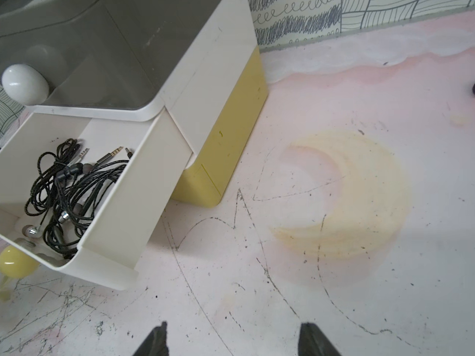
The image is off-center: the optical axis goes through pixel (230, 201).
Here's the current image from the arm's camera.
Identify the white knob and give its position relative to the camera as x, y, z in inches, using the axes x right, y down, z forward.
(-6.2, -3.1, 7.4)
